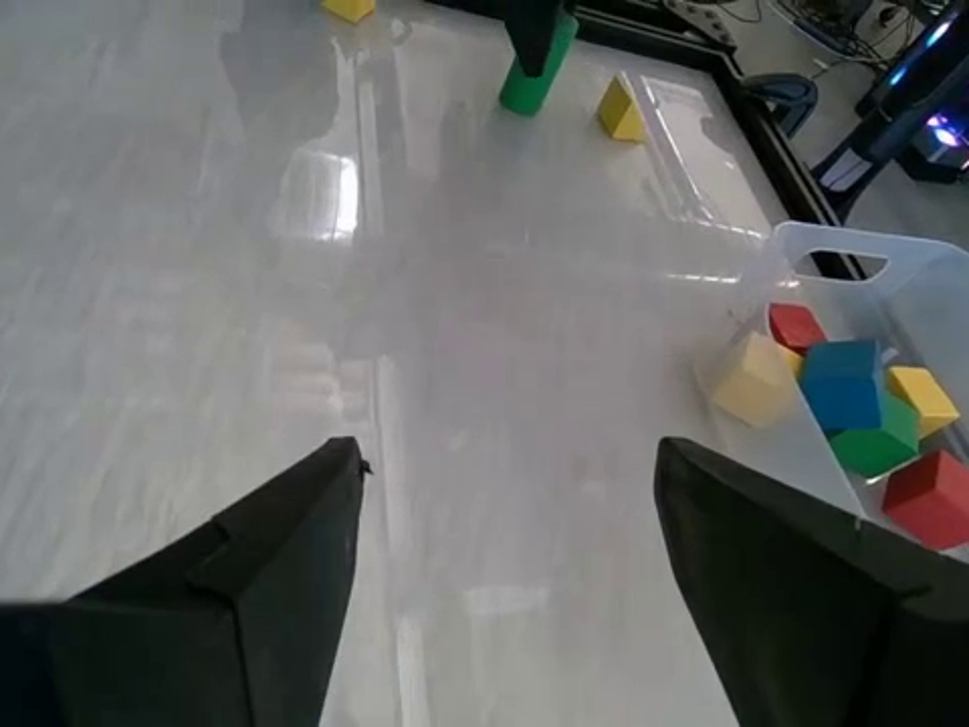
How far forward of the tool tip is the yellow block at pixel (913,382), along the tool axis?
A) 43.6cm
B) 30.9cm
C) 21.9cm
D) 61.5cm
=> C
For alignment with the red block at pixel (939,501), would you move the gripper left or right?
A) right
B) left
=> A
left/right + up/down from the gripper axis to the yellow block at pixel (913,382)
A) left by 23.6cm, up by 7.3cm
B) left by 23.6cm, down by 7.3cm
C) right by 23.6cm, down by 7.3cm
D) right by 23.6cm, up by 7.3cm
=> C
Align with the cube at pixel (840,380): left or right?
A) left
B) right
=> B
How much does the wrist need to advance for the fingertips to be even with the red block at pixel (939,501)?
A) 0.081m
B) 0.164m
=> B
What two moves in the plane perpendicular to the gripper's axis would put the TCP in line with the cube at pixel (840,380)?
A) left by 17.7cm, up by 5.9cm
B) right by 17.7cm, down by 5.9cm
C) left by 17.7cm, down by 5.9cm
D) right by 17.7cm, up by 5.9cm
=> B
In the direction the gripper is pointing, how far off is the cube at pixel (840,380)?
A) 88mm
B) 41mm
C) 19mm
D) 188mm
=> D
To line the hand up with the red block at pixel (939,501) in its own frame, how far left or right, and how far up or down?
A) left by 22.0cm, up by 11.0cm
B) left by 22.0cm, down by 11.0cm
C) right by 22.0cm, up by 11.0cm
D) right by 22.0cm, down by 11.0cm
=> D
